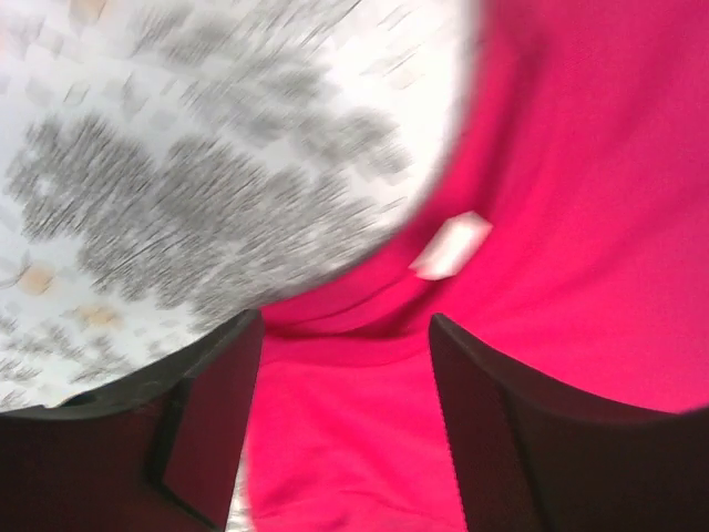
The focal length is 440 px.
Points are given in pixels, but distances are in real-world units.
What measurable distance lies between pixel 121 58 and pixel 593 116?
0.577ft

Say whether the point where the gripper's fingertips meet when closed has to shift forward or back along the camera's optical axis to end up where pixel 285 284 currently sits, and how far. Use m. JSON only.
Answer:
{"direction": "forward", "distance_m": 0.046}

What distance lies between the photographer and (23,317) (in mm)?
192

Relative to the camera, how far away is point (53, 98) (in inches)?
5.95

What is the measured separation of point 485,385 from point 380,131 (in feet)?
0.364

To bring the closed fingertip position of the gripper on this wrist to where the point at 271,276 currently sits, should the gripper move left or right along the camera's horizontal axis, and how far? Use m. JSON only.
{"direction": "left", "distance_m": 0.031}

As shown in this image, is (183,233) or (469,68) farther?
(183,233)

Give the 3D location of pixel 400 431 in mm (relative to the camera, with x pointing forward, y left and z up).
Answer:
(245, -31, -91)

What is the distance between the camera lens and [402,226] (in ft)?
0.612

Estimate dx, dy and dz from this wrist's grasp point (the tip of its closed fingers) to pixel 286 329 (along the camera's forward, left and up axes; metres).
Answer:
(0.056, 0.027, -0.010)

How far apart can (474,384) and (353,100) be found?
0.112 m

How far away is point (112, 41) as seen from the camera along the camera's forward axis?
5.68 inches

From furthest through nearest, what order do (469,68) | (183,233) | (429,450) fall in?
(429,450) > (183,233) > (469,68)

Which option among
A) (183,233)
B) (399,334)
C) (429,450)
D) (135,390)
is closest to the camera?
(135,390)

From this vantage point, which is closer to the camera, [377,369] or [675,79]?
[675,79]

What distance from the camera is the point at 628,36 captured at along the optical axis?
0.155 metres

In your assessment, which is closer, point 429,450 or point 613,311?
point 613,311

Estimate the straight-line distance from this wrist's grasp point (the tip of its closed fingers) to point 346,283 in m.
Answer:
0.048

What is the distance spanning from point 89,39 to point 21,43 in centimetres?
2.2

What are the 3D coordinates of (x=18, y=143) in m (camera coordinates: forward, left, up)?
(0.157, 0.120, 0.046)

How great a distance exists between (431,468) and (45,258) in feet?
0.765

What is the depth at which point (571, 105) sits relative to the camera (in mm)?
166

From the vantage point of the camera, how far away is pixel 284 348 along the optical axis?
0.210 metres

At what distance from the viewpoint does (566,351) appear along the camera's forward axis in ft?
0.745

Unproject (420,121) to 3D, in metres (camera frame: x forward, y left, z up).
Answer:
(0.166, -0.029, 0.057)

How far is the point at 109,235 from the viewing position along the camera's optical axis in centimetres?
17.7
